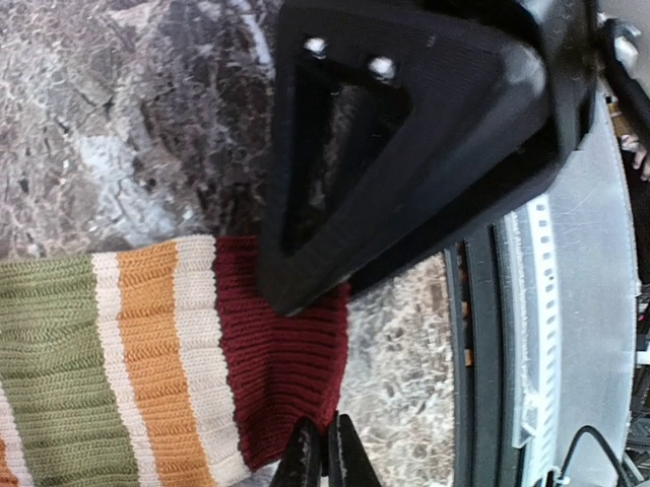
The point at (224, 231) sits 102 millimeters from the camera.
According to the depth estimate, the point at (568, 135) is 64 millimeters from the camera.
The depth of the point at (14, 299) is 65 millimeters.
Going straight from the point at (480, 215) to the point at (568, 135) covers 30 millimeters.
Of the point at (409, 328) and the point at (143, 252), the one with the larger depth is the point at (409, 328).
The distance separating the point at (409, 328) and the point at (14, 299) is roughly 135 millimeters.
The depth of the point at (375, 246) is 70 millimeters.
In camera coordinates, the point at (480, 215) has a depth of 77 millimeters.
